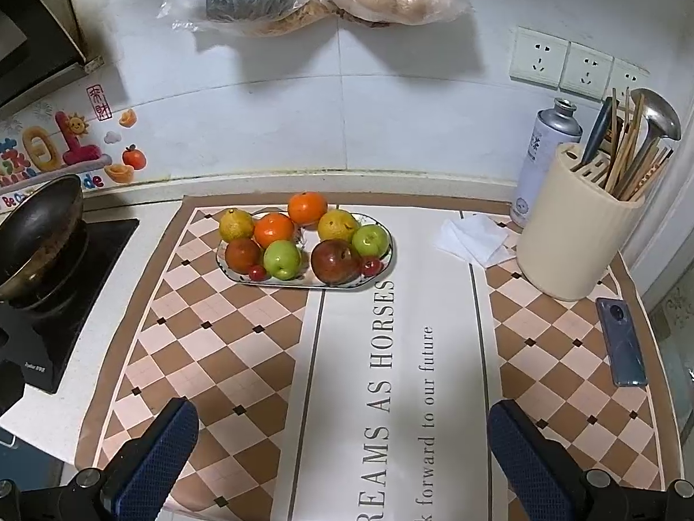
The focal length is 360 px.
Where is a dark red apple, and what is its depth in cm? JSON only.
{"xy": [336, 263], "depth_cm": 48.3}
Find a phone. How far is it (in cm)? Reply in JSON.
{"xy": [627, 365], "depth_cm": 41.0}
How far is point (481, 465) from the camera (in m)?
0.37
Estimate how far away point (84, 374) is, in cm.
46.4
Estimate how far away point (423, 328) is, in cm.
48.5
